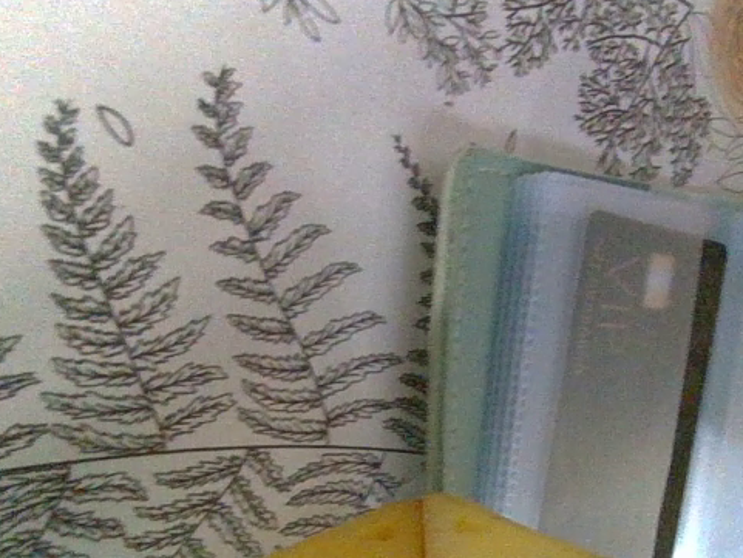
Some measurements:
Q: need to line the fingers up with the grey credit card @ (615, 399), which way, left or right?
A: Should be right.
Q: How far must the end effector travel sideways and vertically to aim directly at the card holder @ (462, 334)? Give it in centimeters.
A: Just 0.7 cm to the right and 2.2 cm up.
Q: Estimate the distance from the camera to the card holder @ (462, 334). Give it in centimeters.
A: Depth: 10.4 cm.
